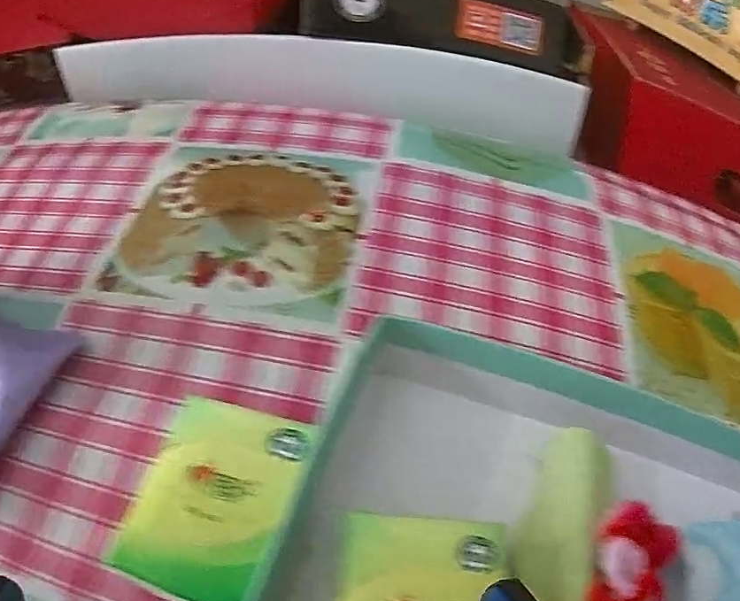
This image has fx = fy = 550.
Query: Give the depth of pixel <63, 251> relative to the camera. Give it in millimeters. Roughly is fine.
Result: 237
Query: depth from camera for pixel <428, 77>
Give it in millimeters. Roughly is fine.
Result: 346
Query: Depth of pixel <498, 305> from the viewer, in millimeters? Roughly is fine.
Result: 229
